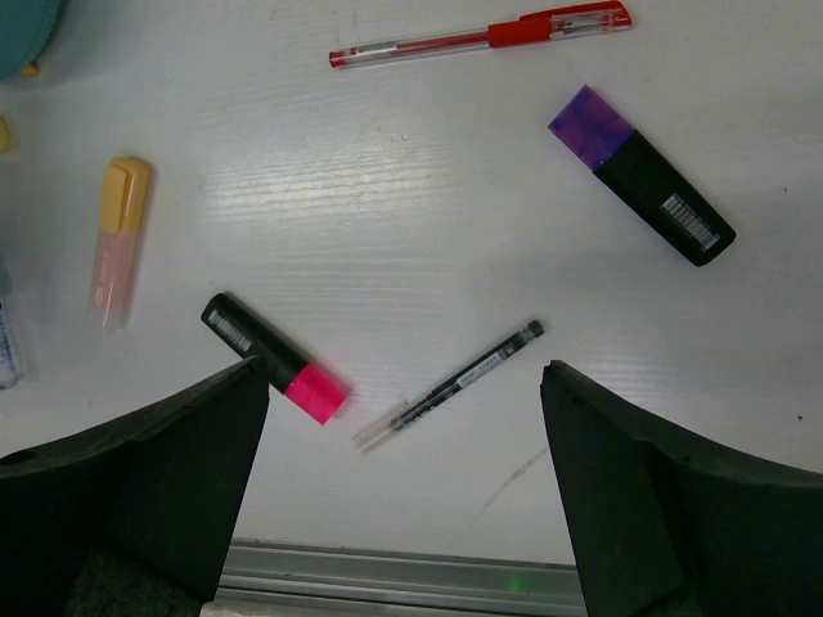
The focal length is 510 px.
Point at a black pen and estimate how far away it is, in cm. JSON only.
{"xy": [450, 387], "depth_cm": 30.0}
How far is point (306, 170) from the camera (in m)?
0.290
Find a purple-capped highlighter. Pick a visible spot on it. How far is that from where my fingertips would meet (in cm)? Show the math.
Where the fingertips would meet: pixel (402, 369), depth: about 14.9 cm
Purple-capped highlighter: pixel (643, 193), depth: about 24.4 cm
Forward = object depth - fingertip depth = 24.4 - 14.9 = 9.5 cm
Right of the fingertips: about 11.3 cm
Down from the fingertips: about -7.3 cm
Total distance = sqrt(forward^2 + right^2 + down^2) = sqrt(9.5^2 + 11.3^2 + (-7.3)^2) = 16.5 cm
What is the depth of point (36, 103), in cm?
31.5
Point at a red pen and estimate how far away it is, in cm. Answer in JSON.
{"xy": [482, 36], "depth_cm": 24.7}
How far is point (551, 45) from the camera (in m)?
0.247
